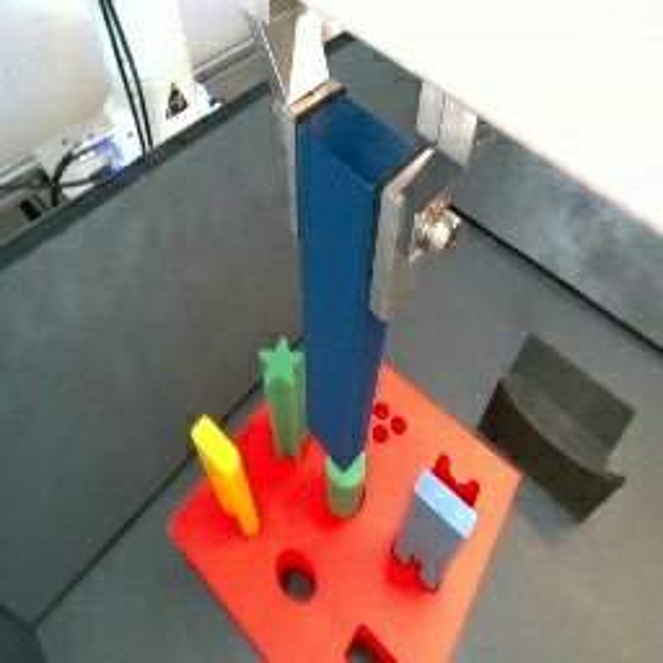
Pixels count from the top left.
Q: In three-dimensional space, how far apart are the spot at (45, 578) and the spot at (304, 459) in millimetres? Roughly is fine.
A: 245 millimeters
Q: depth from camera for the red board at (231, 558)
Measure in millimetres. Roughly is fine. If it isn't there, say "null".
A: 340 millimeters
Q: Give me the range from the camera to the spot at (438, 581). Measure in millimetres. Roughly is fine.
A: 330 millimeters
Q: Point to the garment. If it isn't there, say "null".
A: null
